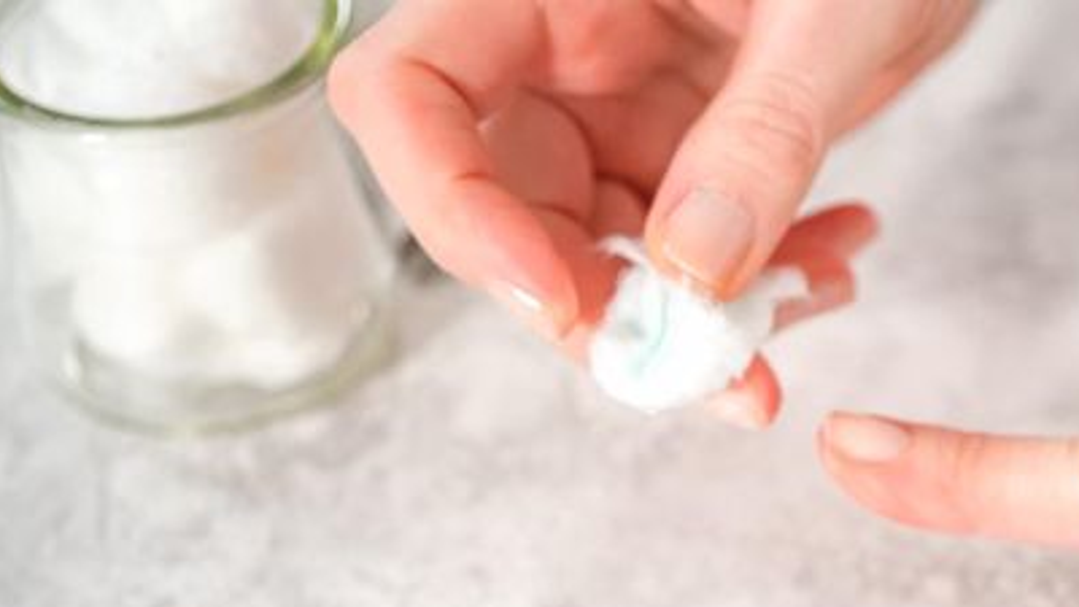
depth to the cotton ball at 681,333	17.2 inches.
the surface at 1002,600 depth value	18.4 inches.
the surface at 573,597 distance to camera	18.4 inches.
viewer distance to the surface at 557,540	18.8 inches.
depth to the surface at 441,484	19.1 inches.
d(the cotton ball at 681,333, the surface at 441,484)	2.7 inches.
